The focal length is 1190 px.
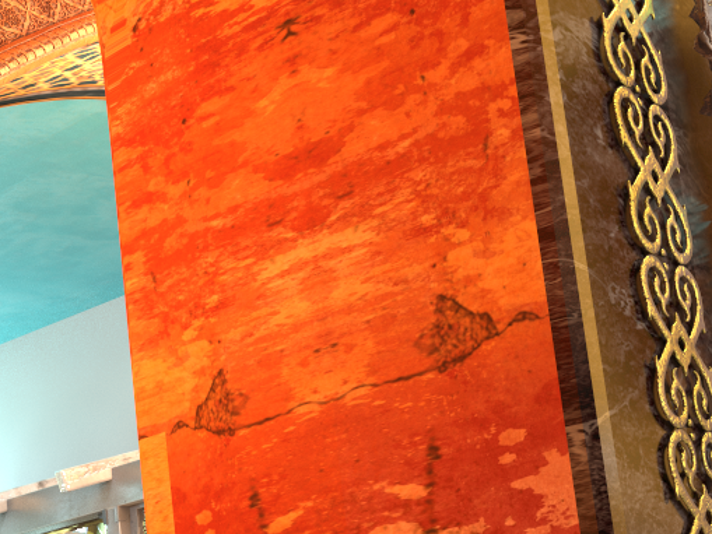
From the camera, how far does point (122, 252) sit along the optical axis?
285 centimetres

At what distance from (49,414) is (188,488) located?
363 inches

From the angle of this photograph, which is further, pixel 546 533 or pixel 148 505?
pixel 148 505

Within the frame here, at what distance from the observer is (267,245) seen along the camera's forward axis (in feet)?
8.33

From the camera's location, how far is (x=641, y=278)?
2.19m

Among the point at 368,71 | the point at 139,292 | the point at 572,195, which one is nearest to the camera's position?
the point at 572,195

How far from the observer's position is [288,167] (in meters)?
2.53

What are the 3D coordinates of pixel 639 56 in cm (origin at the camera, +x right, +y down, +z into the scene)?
(56, -44, 247)

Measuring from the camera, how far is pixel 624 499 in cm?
196

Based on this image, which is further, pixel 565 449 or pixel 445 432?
pixel 445 432

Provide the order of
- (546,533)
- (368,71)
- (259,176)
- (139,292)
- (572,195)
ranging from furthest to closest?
1. (139,292)
2. (259,176)
3. (368,71)
4. (572,195)
5. (546,533)

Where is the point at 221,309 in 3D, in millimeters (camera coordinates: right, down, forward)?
(-262, 92, 2602)

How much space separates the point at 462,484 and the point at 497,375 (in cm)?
20

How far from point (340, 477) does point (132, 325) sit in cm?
69

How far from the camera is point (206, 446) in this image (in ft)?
8.44

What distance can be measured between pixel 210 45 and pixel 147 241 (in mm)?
429

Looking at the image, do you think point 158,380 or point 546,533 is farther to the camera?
point 158,380

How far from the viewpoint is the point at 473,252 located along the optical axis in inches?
85.9

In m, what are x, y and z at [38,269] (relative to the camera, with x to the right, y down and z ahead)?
(-2.33, 0.07, 10.23)

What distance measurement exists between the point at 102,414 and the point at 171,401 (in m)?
8.57

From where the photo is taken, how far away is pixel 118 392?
35.8 feet

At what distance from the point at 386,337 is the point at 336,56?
575 millimetres

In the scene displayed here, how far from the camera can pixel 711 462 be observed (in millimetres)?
2217
